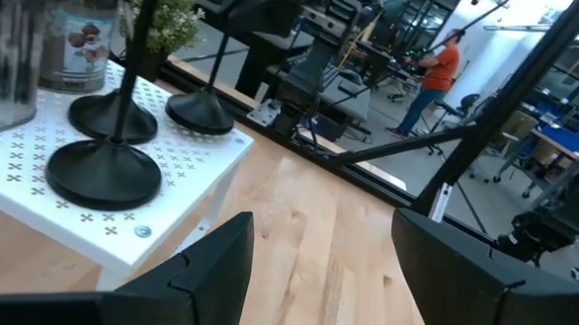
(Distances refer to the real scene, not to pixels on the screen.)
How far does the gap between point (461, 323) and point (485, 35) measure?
14.489ft

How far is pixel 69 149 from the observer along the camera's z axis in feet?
0.677

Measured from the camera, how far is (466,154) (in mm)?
653

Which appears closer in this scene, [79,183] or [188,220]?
[79,183]

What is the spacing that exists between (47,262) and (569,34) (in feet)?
2.612

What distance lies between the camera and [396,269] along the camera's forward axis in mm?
537

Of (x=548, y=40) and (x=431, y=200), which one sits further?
(x=431, y=200)

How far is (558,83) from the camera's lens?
352.8 cm

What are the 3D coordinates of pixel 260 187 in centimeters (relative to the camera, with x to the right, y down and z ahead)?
(-5.1, 4.3, 56.0)

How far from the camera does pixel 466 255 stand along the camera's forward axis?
0.069 m

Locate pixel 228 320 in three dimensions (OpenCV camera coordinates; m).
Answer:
(-0.015, 0.040, 0.079)

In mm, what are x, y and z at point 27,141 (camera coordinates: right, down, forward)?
(-175, -14, 212)

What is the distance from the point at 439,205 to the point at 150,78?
67.5 cm

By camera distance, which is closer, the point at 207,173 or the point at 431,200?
the point at 207,173

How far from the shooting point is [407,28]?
3.696 m

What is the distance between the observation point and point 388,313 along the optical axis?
0.438 m

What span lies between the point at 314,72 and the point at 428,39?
3734 mm

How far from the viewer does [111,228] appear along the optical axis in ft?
0.608

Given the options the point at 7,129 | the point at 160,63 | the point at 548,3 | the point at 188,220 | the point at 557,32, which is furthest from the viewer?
the point at 548,3

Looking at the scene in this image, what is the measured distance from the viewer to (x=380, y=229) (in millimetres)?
628

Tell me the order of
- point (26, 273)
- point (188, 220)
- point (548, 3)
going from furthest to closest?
point (548, 3) > point (188, 220) > point (26, 273)

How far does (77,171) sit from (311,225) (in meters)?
0.392

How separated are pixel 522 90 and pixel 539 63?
0.050 metres
